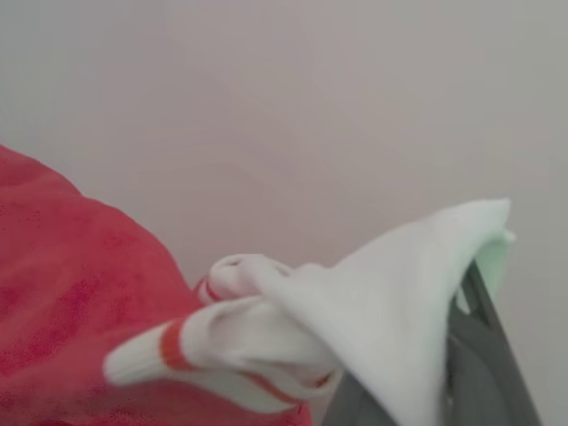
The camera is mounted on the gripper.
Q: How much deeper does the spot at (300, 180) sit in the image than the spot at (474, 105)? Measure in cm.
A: 6.7
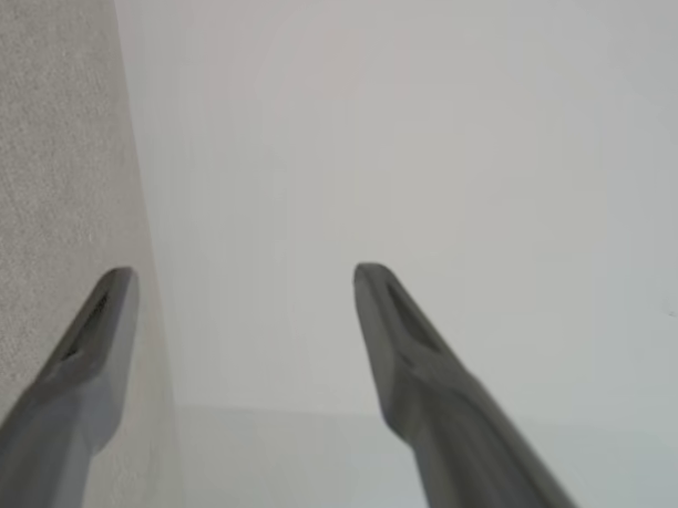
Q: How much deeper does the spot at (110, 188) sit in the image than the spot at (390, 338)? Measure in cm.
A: 21.9
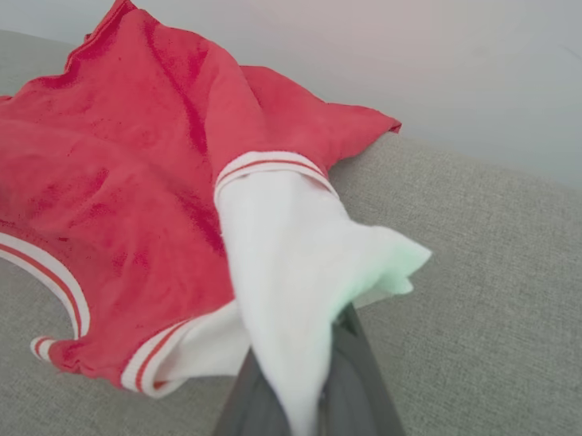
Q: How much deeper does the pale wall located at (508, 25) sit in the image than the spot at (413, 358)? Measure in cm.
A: 12.4
